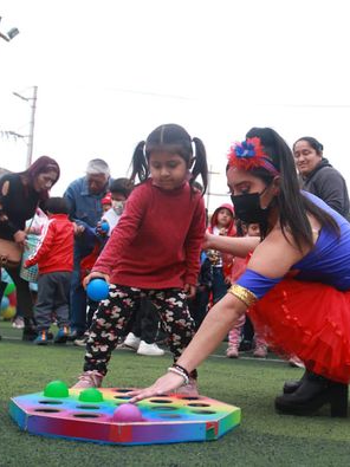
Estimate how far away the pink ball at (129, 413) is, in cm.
207.6
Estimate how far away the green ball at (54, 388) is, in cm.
248.2
